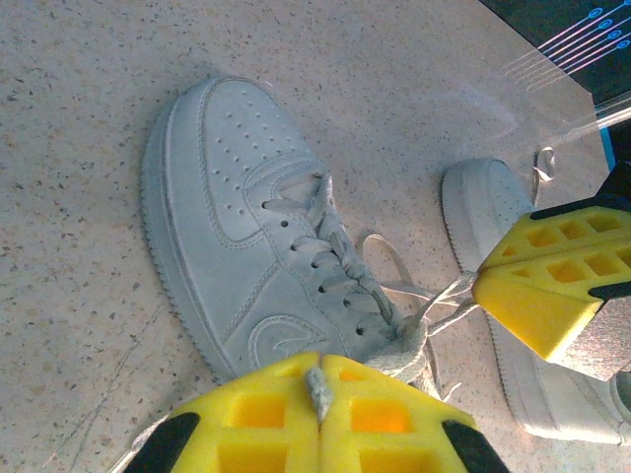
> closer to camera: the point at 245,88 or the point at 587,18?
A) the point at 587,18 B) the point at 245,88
B
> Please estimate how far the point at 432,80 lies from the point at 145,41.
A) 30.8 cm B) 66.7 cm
A
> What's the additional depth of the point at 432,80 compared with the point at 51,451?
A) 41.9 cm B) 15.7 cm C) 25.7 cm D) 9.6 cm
C
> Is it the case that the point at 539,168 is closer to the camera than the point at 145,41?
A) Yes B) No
B
